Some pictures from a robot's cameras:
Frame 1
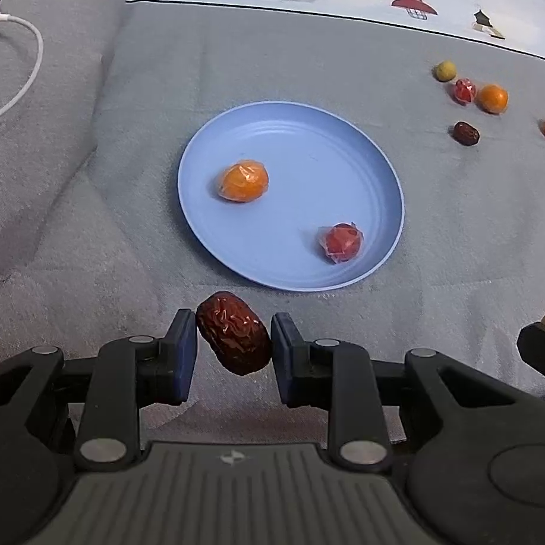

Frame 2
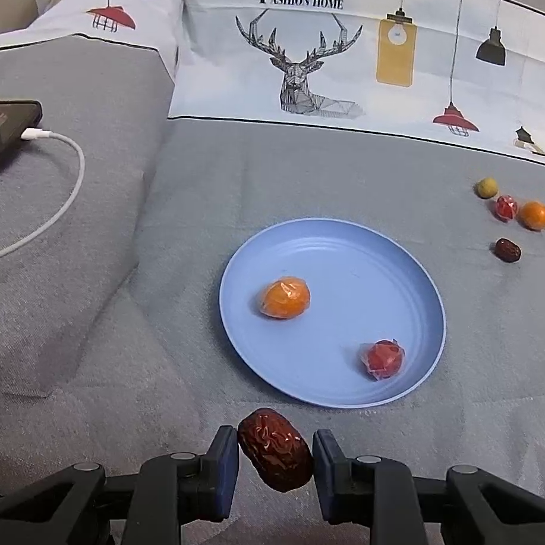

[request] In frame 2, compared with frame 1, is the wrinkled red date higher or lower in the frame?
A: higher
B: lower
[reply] B
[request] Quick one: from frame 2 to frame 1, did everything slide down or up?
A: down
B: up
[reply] B
